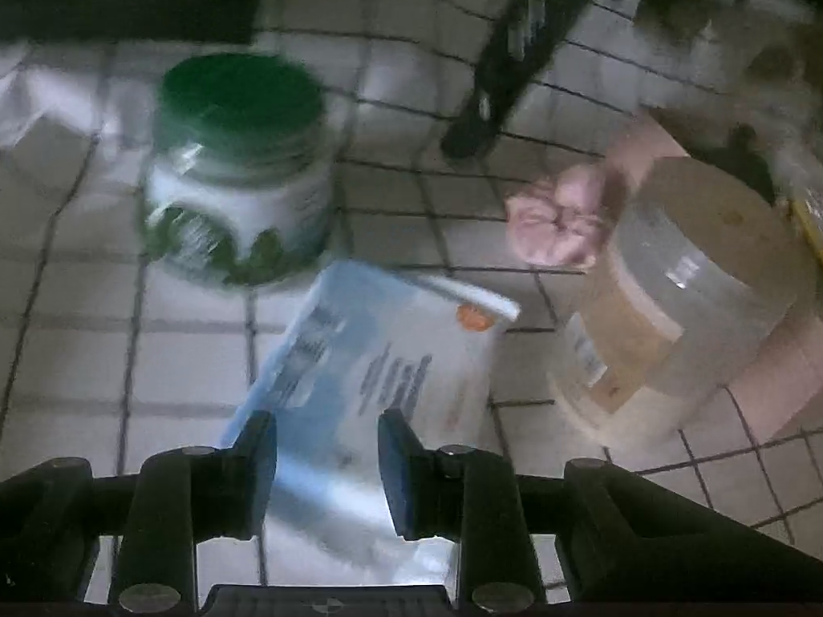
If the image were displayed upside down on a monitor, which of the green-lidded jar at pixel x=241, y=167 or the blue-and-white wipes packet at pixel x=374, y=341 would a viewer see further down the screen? The green-lidded jar
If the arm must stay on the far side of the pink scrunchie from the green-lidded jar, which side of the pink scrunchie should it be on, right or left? Right
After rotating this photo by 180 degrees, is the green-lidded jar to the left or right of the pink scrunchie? Right
